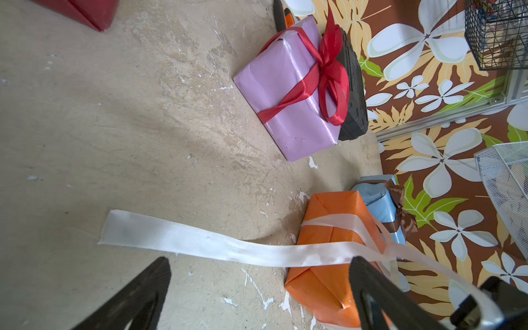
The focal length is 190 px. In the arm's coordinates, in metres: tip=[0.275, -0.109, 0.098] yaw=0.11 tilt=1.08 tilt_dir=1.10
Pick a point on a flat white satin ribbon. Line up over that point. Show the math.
Flat white satin ribbon: pixel (200, 243)
Spot straight below the gripper: (186, 257)
Offset right in the image ≈ 0.010 m
Offset up in the image ≈ 0.010 m
Image right, in the arm's axes = (cos(yaw), sin(yaw)) = (cos(0.11), sin(0.11)) = (0.994, 0.110)
Image up, in the arm's axes = (-sin(yaw), cos(yaw)) = (-0.110, 0.994)
Move = offset right · image right + offset up · image up = 0.010 · (0.994, 0.110) + 0.010 · (-0.110, 0.994) = (0.009, 0.011) m
Target = tip + move = (0.275, -0.109) + (0.009, 0.011) = (0.284, -0.098) m
Length of the move = √(0.009² + 0.011²) = 0.014 m
Lined up before the move (within 0.02 m)? 0.014 < 0.02, so yes
